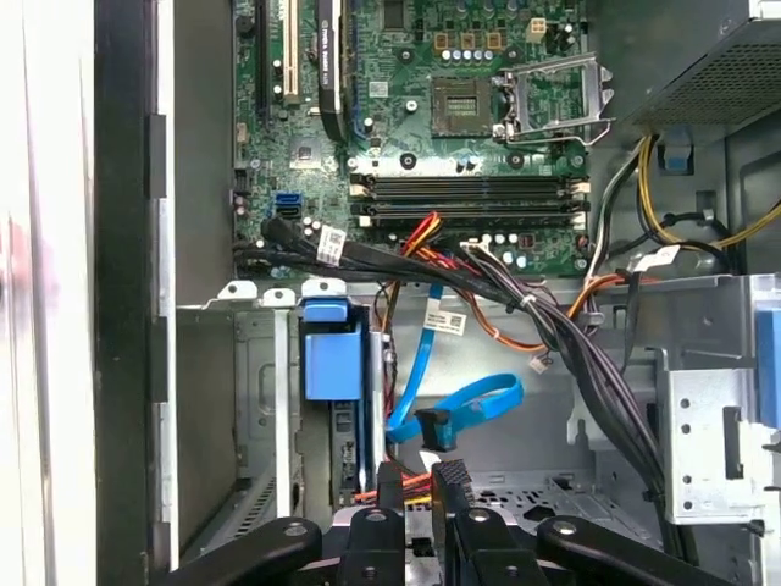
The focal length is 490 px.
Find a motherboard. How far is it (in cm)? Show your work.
Location: (386, 112)
Endpoints: (235, 134), (593, 138)
Span in the image = √((593 − 235)² + (138 − 134)²) = 358 px
Real span ≈ 24.2 cm
Distance from the camera = focal length × real span ÷ span in the image = 490 × 24.2 ÷ 358 = 33.1 cm
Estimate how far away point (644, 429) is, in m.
0.229
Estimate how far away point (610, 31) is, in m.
0.313
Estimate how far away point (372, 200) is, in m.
0.331
